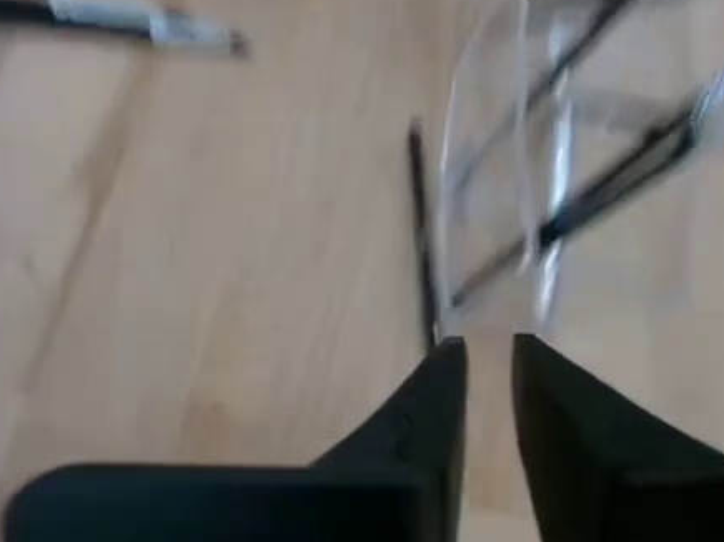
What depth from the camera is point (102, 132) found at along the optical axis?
0.211m

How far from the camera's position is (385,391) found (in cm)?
20.3

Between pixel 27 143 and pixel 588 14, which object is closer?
pixel 27 143

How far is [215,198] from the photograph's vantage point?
8.36 inches

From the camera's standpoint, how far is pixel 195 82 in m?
0.224

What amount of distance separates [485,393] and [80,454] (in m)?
0.140

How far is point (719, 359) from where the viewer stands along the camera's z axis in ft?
0.770

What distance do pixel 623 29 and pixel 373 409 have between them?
0.829ft

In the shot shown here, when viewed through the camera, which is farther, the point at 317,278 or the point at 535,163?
the point at 535,163

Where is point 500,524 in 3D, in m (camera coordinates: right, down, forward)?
(0.052, 0.095, 0.196)

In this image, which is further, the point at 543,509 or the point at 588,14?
the point at 588,14

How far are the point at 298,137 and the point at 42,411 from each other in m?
0.132

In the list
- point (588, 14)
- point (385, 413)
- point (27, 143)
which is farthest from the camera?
point (588, 14)

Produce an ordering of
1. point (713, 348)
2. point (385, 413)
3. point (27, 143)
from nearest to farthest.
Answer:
point (385, 413) < point (27, 143) < point (713, 348)

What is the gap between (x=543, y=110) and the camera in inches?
10.12

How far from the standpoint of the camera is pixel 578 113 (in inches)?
10.28

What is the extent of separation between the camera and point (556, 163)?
0.819 feet

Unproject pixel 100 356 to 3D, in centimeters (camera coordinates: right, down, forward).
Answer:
(-8.5, 2.8, 19.0)

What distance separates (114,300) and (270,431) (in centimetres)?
7.0

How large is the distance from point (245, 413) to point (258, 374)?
14 mm

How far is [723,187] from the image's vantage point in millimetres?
267

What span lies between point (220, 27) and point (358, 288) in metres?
0.126

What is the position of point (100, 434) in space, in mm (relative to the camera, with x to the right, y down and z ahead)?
(-82, 52, 183)
